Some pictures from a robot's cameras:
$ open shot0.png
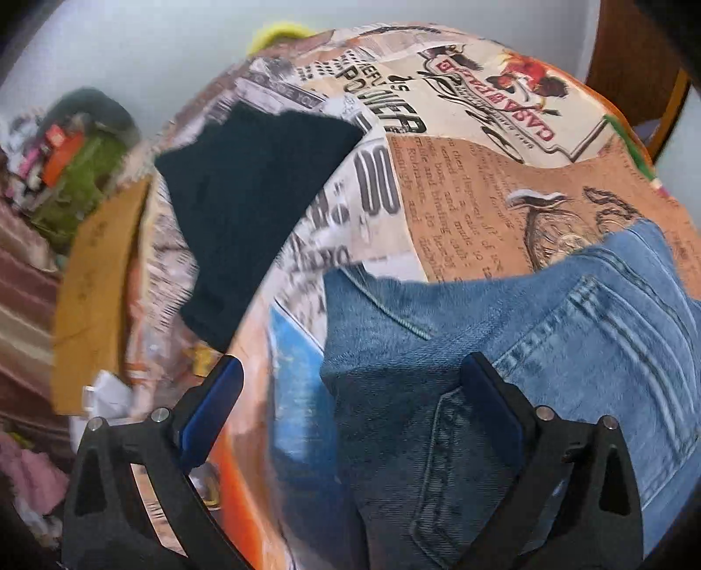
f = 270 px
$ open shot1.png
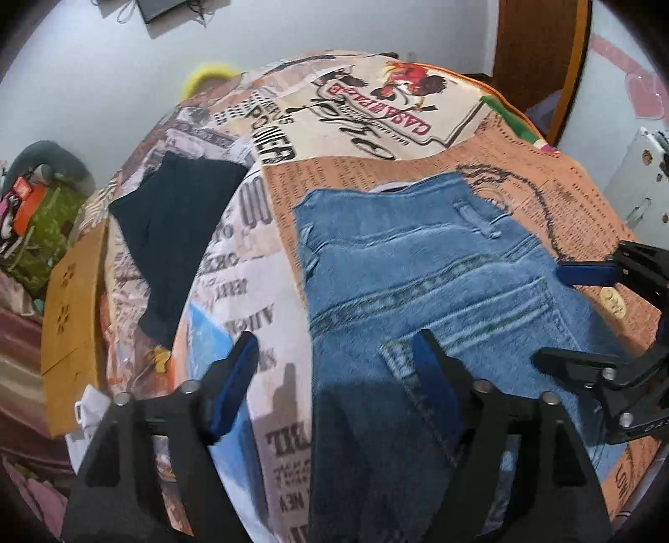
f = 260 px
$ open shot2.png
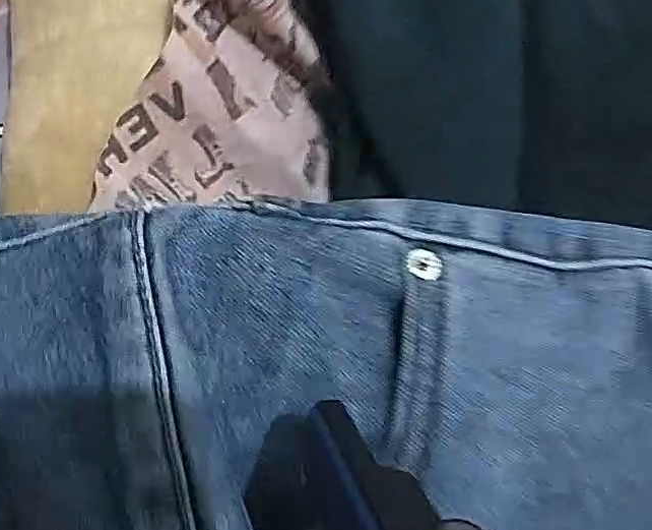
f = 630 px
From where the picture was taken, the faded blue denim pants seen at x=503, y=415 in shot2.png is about 0.135 m away.
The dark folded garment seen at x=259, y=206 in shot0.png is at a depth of 0.253 m.
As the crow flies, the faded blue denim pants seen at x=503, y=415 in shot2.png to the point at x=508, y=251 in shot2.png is 0.039 m.
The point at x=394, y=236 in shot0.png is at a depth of 0.189 m.
